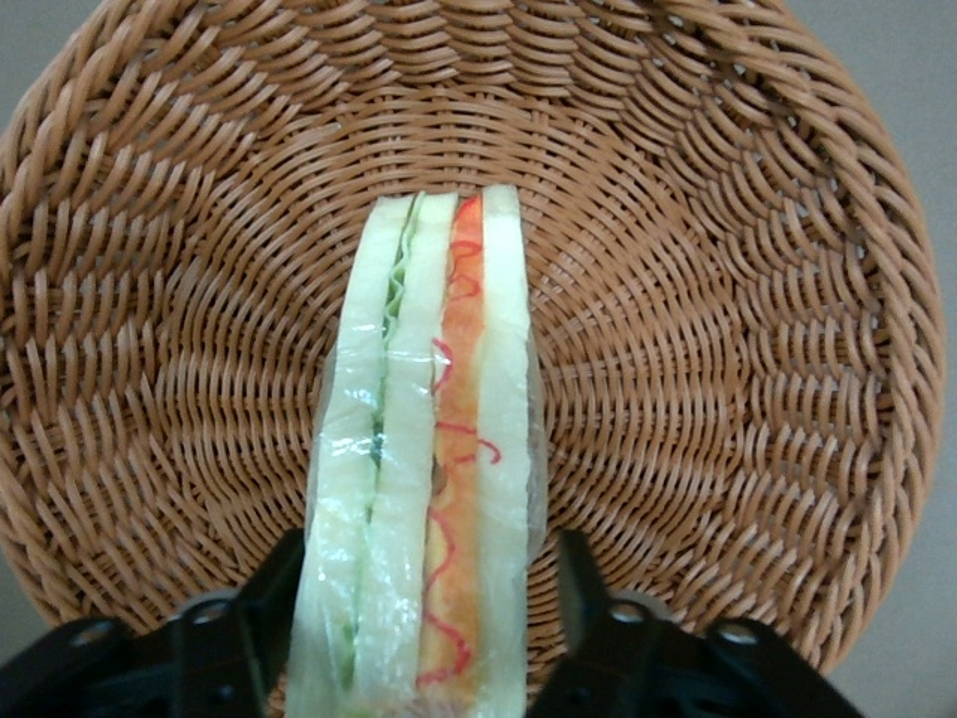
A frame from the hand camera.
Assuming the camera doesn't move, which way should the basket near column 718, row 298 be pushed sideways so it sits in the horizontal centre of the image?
left

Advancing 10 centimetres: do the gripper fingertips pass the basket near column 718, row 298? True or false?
True

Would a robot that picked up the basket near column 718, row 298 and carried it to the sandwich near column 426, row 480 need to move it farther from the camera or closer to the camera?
closer

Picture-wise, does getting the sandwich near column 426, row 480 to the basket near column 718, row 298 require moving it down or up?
up

